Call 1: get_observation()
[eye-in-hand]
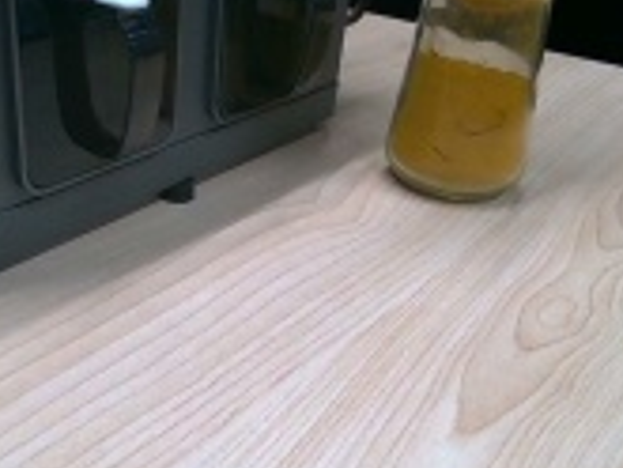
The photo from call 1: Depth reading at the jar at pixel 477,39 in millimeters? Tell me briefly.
Approximately 379mm.
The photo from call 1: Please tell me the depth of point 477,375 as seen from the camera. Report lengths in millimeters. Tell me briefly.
About 290mm from the camera.
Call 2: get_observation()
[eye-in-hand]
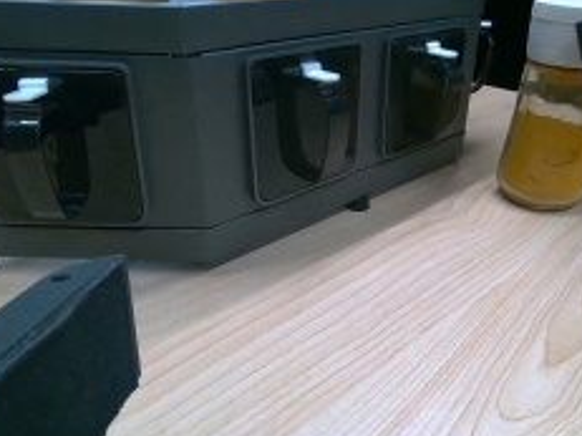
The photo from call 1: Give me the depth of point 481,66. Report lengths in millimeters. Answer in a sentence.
That's 383mm.
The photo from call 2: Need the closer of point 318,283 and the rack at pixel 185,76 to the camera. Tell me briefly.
The rack at pixel 185,76, it seems.
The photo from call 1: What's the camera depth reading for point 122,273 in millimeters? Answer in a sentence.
That's 321mm.
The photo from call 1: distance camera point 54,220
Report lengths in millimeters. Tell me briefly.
Close to 322mm.
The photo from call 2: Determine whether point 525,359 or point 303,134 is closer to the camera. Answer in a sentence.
The closer one is point 525,359.
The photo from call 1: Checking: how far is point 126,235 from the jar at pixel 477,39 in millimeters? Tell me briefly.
Close to 176mm.
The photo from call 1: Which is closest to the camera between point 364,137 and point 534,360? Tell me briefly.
Closer: point 534,360
